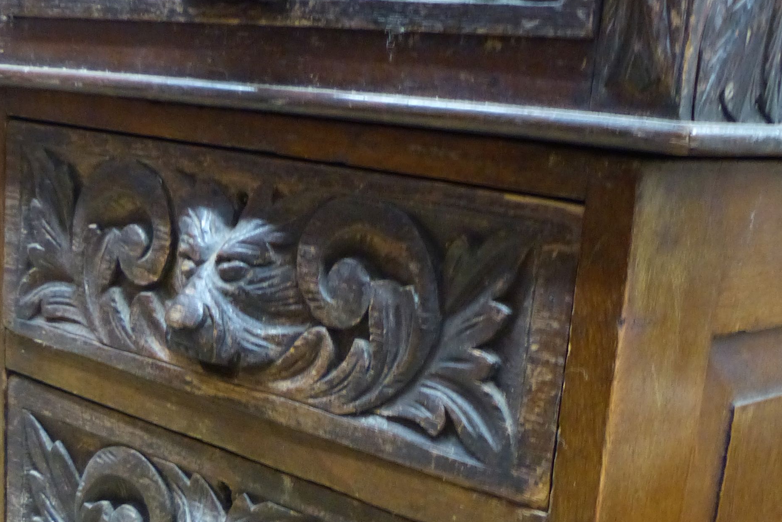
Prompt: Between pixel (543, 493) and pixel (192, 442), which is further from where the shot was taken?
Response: pixel (192, 442)

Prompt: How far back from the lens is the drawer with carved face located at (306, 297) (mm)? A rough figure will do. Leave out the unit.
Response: 1025

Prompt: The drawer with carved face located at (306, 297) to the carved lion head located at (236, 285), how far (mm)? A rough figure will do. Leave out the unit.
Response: 53

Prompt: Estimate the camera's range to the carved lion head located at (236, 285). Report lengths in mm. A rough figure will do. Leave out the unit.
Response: 1056

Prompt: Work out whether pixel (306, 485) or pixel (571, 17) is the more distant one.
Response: pixel (306, 485)

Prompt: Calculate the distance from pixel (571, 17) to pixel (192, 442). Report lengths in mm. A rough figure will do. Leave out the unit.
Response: 395

